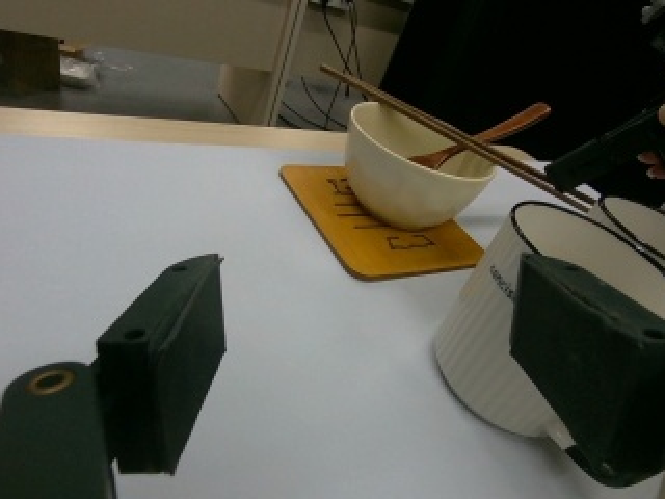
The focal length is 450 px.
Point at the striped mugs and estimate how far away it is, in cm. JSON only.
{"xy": [485, 342], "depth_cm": 22.0}
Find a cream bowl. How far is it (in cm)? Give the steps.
Location: (412, 169)
Edge pixels: (347, 142), (464, 206)
Size in the image = sqrt((464 - 347)**2 + (206 - 142)**2) = 133 px
Actual size ~ 9.7 cm
Distance from the camera = focal length * actual size / size in the image = 450 * 9.7 / 133 = 32.8 cm
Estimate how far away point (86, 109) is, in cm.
169.5
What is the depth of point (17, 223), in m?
0.242
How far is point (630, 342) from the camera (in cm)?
6.8
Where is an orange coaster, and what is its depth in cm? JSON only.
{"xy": [375, 231], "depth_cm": 34.3}
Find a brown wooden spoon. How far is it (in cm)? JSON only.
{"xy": [489, 136], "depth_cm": 37.5}
